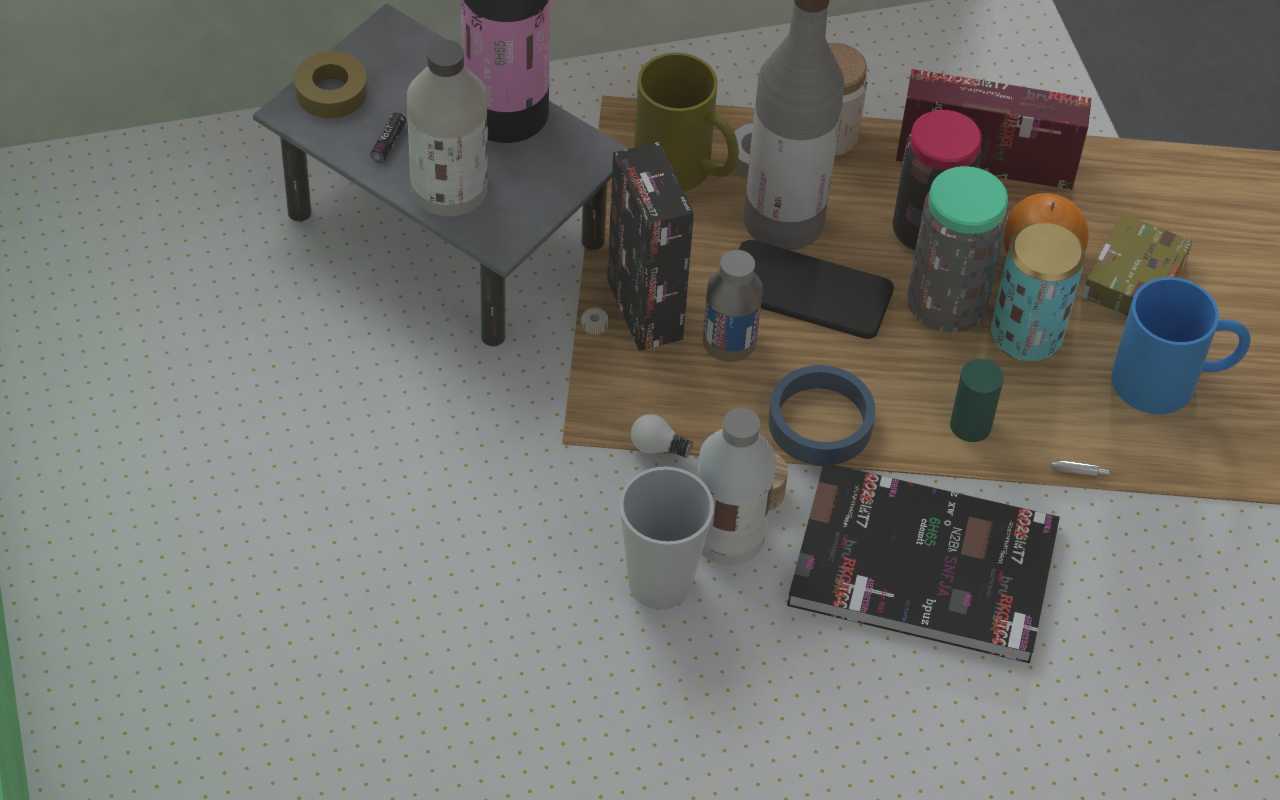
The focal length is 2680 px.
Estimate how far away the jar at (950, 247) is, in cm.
229.3
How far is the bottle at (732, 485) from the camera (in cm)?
227.4
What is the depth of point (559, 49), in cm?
281.0
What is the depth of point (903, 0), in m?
2.885
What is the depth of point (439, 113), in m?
2.219
